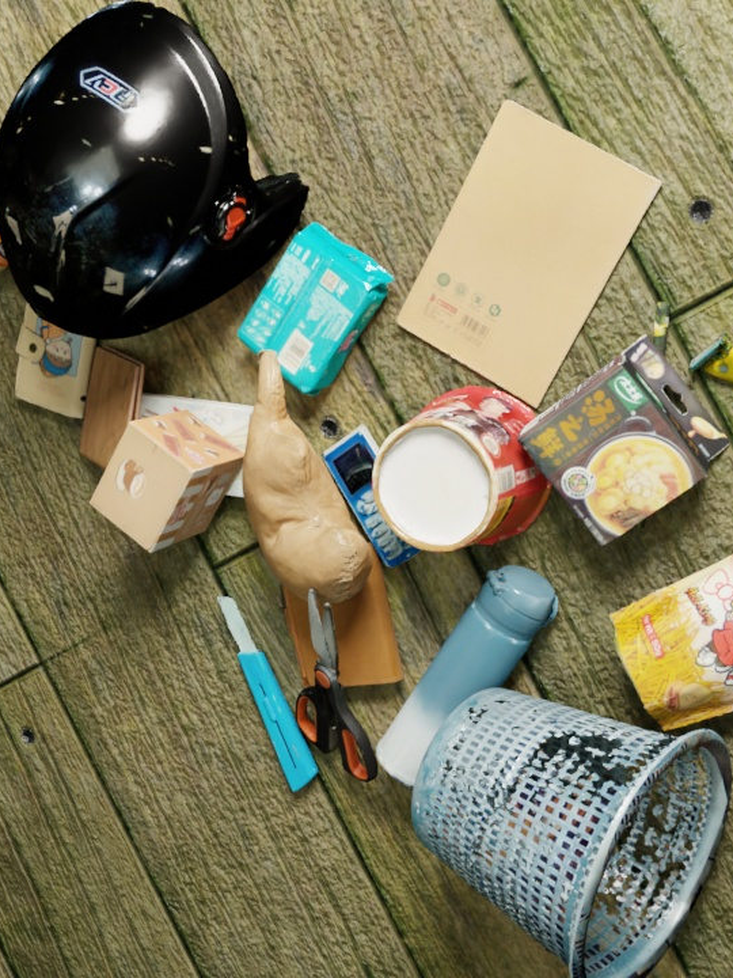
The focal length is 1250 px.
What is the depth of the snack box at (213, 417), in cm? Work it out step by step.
Edge pixels: (138, 413), (248, 426)
Physical size across the view ≈ 10.5 cm
Apparent size = √((248 - 138)² + (426 - 413)²) = 111 px
Depth = focal length × physical size / apparent size = 1250 × 10.5 / 111 = 118.2 cm
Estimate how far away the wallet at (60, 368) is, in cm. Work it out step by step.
Edge pixels: (27, 306), (82, 418)
Physical size across the view ≈ 12.4 cm
Apparent size = √((82 - 27)² + (418 - 306)²) = 125 px
Depth = focal length × physical size / apparent size = 1250 × 12.4 / 125 = 124.0 cm
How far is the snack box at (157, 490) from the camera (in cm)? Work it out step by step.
Edge pixels: (201, 421), (134, 541)
Physical size across the view ≈ 12.5 cm
Apparent size = √((201 - 134)² + (541 - 421)²) = 137 px
Depth = focal length × physical size / apparent size = 1250 × 12.5 / 137 = 114.1 cm
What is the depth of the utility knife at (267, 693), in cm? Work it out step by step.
Edge pixels: (227, 596), (305, 786)
Physical size across the view ≈ 20.0 cm
Apparent size = √((305 - 227)² + (786 - 596)²) = 205 px
Depth = focal length × physical size / apparent size = 1250 × 20.0 / 205 = 122.0 cm
